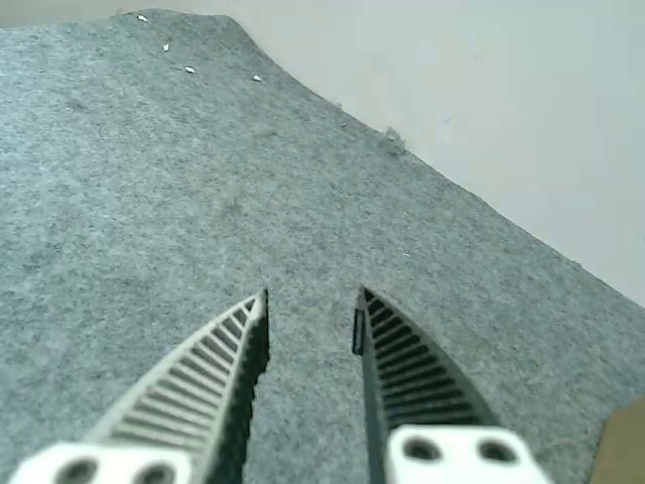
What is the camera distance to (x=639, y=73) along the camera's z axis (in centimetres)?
33.9

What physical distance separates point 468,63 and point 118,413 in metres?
0.404

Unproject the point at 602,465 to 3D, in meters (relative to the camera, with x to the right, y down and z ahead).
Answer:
(0.152, 0.120, 0.246)

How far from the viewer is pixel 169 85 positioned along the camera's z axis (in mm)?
404

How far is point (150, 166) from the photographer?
319mm

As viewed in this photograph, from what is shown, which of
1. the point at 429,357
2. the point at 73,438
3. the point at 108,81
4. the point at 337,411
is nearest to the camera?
the point at 429,357

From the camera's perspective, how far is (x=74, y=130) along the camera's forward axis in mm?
318

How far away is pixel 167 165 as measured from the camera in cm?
32.6

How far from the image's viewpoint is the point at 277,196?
34.4 cm

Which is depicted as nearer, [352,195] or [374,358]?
[374,358]

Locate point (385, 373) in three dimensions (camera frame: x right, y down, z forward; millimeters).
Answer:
(14, 28, 100)

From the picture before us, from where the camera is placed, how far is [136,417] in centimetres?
8.5

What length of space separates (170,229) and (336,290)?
0.111 m

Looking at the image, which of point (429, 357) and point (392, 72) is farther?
point (392, 72)

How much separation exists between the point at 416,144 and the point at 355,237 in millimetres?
168

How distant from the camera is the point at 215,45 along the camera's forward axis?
47.7 centimetres

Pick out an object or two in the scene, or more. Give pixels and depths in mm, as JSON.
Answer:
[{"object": "grey carpet", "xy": [152, 151], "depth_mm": 331}]

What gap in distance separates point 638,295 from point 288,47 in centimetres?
41.8
